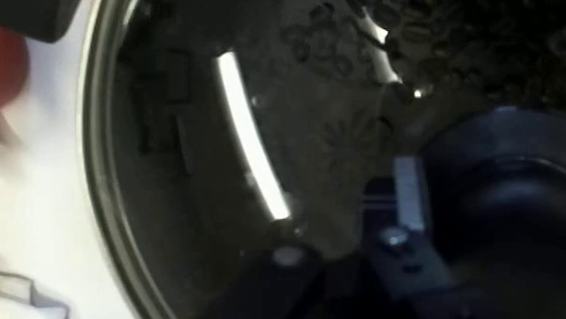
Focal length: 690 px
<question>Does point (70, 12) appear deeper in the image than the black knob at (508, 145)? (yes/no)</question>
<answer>yes</answer>
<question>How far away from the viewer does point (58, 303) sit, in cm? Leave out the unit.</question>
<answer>41.1</answer>
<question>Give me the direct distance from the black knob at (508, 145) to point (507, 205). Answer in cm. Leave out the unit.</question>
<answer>1.8</answer>
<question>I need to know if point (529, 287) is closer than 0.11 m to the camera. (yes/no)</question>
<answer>no</answer>
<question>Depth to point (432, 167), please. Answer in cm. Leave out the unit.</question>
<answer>16.3</answer>
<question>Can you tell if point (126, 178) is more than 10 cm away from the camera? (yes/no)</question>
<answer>yes</answer>
